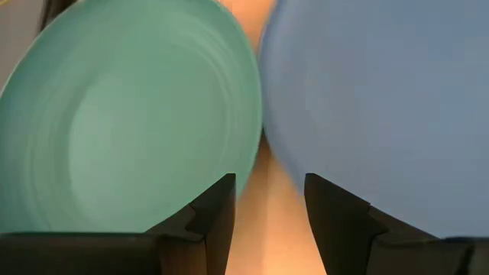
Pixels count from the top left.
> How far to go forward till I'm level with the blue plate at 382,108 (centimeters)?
Looks like 7.3cm.
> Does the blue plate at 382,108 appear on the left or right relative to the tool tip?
That's right.
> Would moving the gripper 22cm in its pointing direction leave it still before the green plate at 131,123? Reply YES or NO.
NO
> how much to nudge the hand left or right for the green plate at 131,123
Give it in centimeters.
Best guess: 11.6cm left.
